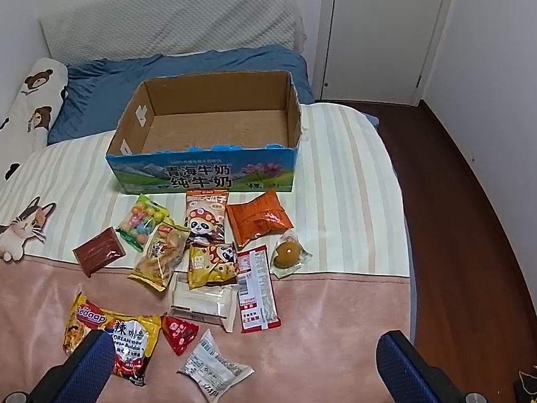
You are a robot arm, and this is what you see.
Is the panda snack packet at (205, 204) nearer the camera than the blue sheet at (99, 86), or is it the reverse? The panda snack packet.
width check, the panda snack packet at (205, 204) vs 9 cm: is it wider No.
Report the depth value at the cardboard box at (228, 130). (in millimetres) 633 mm.
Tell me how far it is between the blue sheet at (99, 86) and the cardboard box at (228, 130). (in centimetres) 108.2 cm.
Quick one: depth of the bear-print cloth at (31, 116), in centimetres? 101.4 cm.
